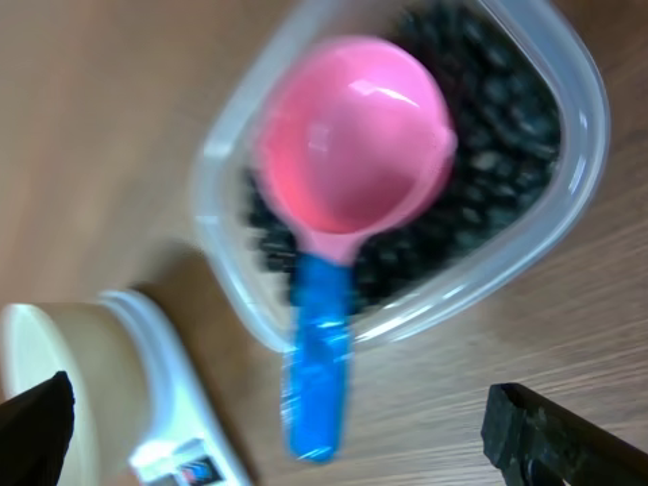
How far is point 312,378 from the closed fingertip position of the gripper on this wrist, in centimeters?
8.0

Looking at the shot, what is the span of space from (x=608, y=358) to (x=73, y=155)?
491 mm

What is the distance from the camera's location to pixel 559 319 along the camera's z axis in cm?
20.0

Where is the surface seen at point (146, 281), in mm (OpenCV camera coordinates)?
(-168, 36, 400)

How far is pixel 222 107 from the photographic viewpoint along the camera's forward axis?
30.3 cm

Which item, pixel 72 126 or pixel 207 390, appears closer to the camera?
pixel 207 390

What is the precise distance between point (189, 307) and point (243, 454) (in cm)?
12.8

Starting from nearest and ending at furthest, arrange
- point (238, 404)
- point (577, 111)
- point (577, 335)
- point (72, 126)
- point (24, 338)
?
point (577, 111)
point (577, 335)
point (238, 404)
point (24, 338)
point (72, 126)

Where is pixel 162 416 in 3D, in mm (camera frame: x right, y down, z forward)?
(-135, 146, 355)

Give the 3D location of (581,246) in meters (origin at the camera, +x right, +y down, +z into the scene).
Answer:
(0.106, 0.001, 0.190)

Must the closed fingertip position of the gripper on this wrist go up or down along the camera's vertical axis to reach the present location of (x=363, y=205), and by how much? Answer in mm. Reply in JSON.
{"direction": "up", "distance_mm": 50}

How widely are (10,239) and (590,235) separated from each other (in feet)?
2.401

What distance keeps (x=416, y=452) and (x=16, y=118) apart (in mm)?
542

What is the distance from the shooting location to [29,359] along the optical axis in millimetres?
381

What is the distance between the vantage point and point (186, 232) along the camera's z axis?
350 millimetres

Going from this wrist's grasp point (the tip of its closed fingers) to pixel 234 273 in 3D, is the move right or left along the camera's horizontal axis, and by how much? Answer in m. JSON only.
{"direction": "left", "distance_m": 0.036}

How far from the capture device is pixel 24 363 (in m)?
0.380

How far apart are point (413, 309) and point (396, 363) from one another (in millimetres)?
102

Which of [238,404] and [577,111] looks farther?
[238,404]

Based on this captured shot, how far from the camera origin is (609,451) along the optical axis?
68 mm

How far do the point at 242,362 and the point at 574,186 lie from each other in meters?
0.270

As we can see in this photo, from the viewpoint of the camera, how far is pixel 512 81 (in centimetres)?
15.1

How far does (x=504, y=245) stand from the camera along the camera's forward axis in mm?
139

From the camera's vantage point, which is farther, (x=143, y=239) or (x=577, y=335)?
(x=143, y=239)

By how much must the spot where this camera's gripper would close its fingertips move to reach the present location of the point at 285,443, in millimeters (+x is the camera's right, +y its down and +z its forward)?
(-20, 113, 226)

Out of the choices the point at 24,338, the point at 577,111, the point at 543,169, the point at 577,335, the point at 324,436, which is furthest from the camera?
the point at 24,338

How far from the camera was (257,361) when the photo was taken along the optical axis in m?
0.325
